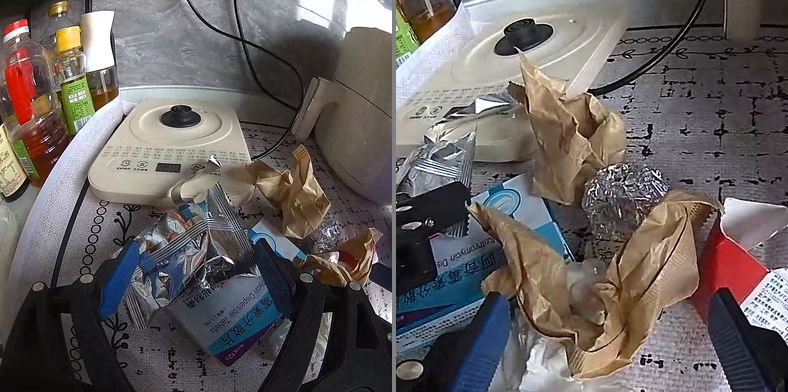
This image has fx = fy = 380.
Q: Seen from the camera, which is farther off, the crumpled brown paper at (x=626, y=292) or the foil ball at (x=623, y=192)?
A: foil ball
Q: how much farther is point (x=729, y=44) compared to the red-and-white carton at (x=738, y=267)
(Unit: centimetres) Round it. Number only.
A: 17
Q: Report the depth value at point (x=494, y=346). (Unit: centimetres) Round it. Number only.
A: 10
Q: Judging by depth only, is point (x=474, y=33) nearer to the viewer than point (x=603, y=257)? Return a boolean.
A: false
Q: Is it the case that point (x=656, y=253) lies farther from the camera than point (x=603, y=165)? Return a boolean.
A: false
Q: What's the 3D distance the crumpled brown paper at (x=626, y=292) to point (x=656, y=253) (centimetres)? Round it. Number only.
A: 2
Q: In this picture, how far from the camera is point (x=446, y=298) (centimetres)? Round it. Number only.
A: 16
